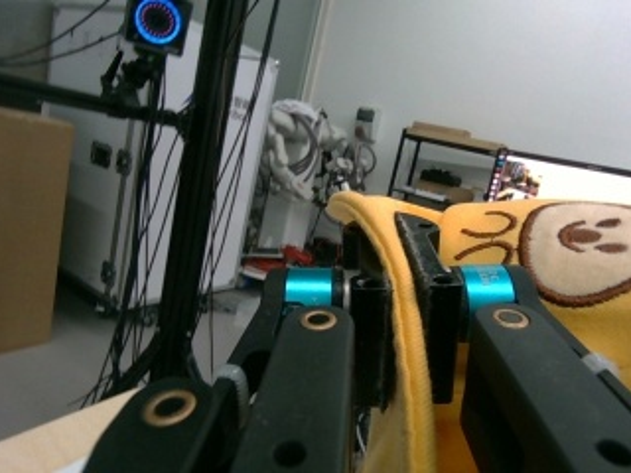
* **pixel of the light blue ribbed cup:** Not in this picture.
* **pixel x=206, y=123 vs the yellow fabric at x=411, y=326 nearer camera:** yellow fabric at x=411, y=326
